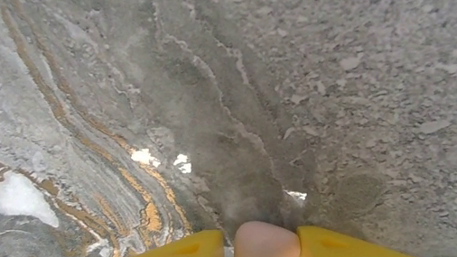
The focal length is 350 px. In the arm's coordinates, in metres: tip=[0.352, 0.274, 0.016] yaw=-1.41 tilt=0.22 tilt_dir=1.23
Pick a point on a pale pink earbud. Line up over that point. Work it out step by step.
Pale pink earbud: pixel (265, 247)
Going straight down, the gripper lands at: (259, 243)
Offset right in the picture ≈ 0.003 m
Offset up in the picture ≈ 0.004 m
Picture right, in the arm's axes = (cos(yaw), sin(yaw)) = (cos(-1.41), sin(-1.41)) = (0.160, -0.987)
Picture up, in the arm's axes = (-sin(yaw), cos(yaw)) = (0.987, 0.160)
Move = offset right × picture right + offset up × picture up = 0.003 × (0.160, -0.987) + 0.004 × (0.987, 0.160) = (0.004, -0.002) m
New position = tip + move = (0.352, 0.274) + (0.004, -0.002) = (0.356, 0.272) m
Distance to move = √(0.004² + (-0.002)²) = 0.004 m
Lined up before moving (within 0.02 m)? 0.004 < 0.02, so yes
